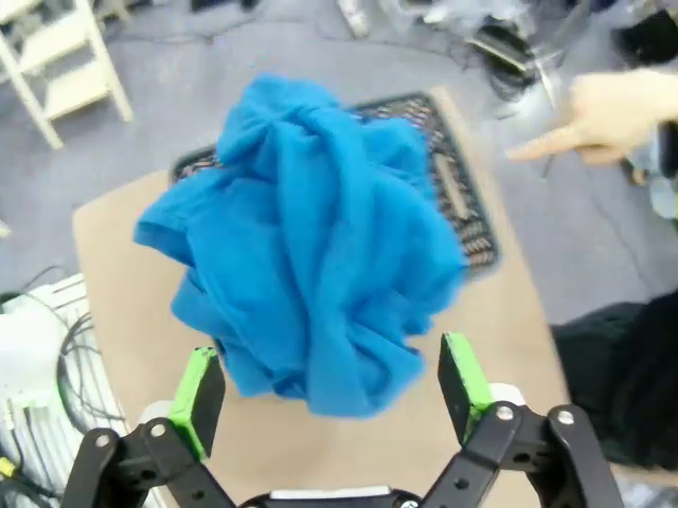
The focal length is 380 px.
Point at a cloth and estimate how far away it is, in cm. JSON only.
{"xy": [316, 246], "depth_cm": 25.5}
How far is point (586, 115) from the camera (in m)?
0.286
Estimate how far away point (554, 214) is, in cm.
148.0
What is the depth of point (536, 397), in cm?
47.9
